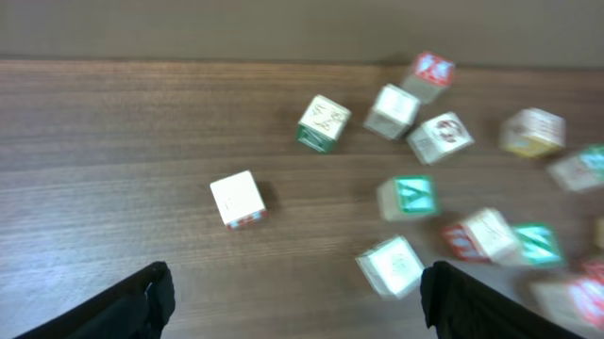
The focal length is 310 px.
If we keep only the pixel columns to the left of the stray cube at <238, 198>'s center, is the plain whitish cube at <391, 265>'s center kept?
no
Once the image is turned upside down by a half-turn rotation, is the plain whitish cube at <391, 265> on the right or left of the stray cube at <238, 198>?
left
